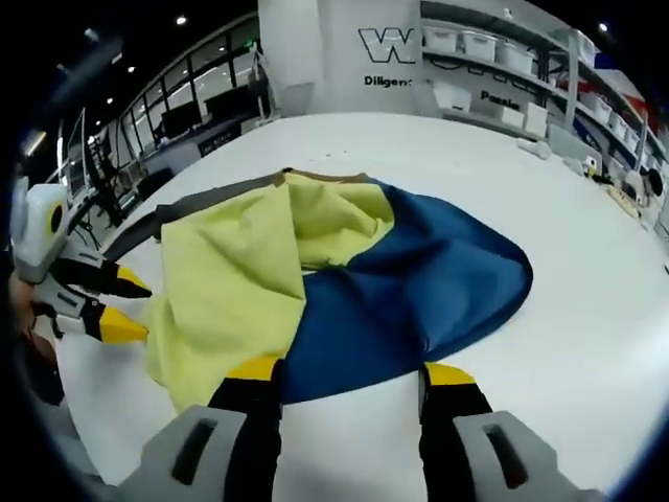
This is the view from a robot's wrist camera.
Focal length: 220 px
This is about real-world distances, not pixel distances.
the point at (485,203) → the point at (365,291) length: 210 mm
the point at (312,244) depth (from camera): 179 mm
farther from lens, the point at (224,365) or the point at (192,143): the point at (192,143)
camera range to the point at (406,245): 170 mm
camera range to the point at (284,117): 1828 mm
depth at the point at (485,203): 237 mm
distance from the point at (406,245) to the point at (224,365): 154 mm
